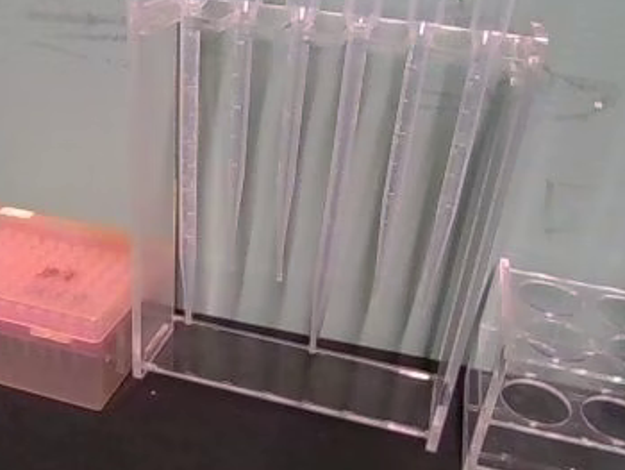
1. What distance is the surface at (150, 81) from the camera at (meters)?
About 0.311 meters
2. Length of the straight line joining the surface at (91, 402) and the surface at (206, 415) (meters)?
About 0.055 meters
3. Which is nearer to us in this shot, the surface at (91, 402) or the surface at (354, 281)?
The surface at (91, 402)
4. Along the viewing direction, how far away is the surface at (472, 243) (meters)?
About 0.329 meters
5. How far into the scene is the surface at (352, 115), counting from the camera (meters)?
About 0.331 meters
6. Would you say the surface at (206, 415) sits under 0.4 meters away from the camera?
Yes
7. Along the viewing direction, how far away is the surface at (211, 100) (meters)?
About 0.343 meters
